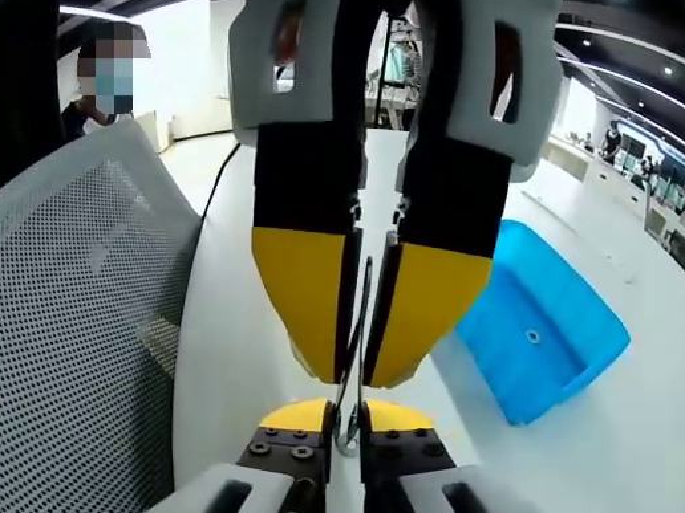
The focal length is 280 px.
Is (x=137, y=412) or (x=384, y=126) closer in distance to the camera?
(x=137, y=412)

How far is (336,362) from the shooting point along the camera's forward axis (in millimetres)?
71

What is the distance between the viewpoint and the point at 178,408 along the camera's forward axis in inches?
5.15

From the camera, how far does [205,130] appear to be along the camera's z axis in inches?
151.64

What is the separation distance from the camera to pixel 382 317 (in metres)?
0.06

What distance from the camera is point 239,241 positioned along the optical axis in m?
0.28

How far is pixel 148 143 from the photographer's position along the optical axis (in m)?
0.24

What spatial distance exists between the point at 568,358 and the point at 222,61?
4.82m

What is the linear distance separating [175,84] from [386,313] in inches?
194.19

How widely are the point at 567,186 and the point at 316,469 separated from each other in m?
0.94

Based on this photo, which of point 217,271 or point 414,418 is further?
point 217,271

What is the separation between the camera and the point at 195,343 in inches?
6.79

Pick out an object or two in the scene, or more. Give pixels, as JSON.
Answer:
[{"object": "mesh chair", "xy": [41, 350]}]

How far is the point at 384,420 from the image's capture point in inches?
3.27

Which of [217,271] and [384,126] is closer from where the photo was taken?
[217,271]

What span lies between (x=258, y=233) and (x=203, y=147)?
4.17 meters

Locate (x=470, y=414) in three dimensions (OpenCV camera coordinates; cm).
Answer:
(7.9, 9.7, 14.1)

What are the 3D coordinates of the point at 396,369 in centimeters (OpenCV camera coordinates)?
(1.4, 3.0, 6.9)
